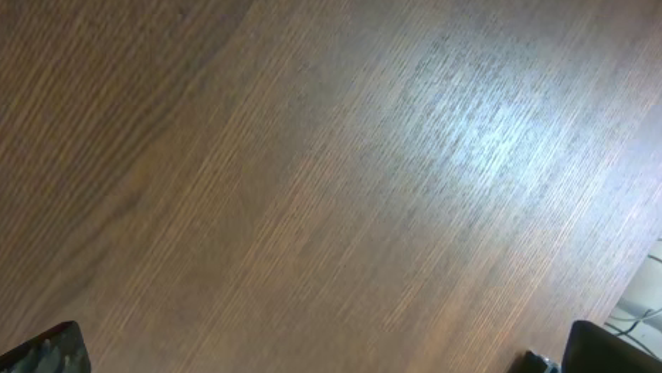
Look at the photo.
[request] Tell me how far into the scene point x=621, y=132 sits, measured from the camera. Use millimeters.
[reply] 346 mm
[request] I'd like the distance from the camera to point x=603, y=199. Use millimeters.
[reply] 357 mm
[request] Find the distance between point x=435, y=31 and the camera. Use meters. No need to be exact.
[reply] 0.28 m
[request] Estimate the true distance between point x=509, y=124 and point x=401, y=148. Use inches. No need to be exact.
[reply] 3 in
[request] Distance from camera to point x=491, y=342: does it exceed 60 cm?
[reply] no
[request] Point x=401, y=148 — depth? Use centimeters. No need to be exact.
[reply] 29 cm
